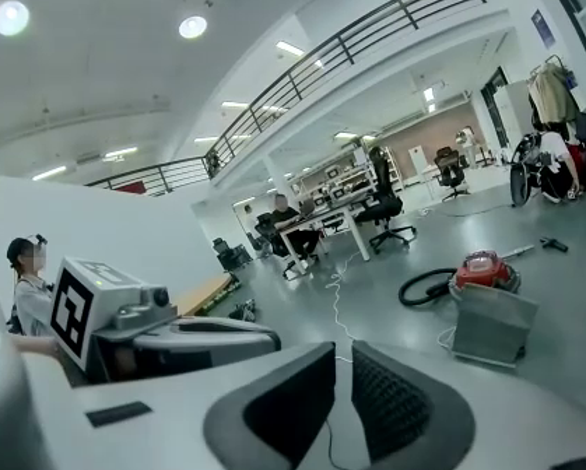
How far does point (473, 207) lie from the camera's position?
7.209 feet

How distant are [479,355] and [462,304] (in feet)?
1.18

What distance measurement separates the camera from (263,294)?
3.23 meters

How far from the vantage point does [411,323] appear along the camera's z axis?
114.4 cm

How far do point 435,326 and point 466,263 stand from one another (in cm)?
52.5

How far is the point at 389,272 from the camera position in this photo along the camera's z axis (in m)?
1.92

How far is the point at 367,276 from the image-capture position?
6.877ft

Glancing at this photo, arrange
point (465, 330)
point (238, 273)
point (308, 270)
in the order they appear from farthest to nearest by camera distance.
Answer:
point (238, 273)
point (308, 270)
point (465, 330)

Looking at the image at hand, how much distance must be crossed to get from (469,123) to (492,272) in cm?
808.7

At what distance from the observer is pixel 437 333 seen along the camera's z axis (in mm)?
951

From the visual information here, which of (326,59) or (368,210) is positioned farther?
(326,59)

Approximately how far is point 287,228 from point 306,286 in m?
0.86

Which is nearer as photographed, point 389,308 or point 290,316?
point 389,308

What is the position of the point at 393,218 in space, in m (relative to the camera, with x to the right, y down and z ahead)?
(1.866, -0.314, 3.646)

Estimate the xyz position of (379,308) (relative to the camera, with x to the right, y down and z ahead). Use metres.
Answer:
(0.653, 0.574, 1.482)

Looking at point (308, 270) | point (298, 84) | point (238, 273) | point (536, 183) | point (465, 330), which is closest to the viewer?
point (465, 330)

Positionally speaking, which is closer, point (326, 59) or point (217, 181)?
point (326, 59)

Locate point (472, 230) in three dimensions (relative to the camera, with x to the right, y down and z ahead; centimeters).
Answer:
(186.7, -6.3, 173.2)

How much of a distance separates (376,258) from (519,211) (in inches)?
68.28

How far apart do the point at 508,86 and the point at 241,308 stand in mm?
5286

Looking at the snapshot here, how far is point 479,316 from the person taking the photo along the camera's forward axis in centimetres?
56.3

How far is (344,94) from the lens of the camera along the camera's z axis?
330.4 centimetres

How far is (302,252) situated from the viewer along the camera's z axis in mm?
3393
